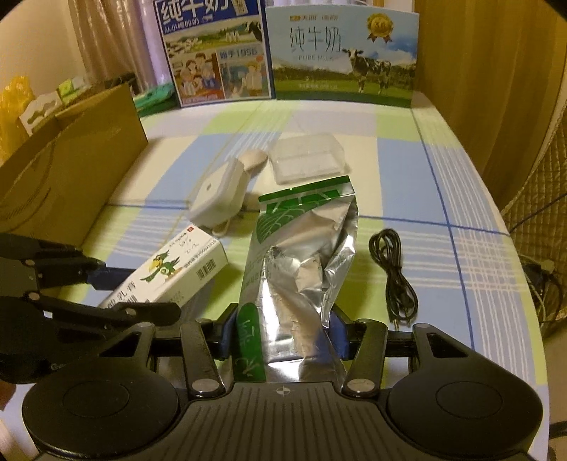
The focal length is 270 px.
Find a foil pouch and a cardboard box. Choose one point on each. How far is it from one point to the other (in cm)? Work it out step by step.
Foil pouch: at (304, 235), depth: about 13.5 cm
Cardboard box: at (75, 179), depth: about 25.0 cm
Difference across the image: about 28.2 cm
Depth difference = 25.0 - 13.5 = 11.5 cm
Straight-line distance = sqrt(difference across the image^2 + depth difference^2) = sqrt(28.2^2 + 11.5^2) = 30.5 cm
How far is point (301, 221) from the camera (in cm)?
14.0
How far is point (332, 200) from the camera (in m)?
0.151
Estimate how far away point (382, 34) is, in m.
0.324
